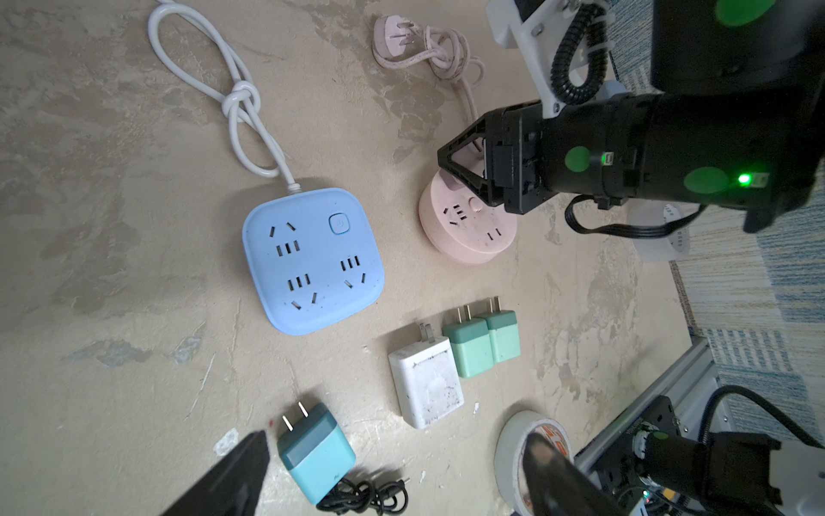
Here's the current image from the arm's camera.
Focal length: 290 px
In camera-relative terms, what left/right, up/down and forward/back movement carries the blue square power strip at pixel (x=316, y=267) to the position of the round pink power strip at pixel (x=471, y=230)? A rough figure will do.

Right 137 mm, up 31 mm, forward 69 mm.

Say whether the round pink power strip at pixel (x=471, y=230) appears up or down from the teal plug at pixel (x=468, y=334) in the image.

Up.

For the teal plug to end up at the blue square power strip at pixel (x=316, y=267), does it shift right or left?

Left.

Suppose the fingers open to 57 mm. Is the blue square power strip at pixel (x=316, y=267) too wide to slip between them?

Yes.

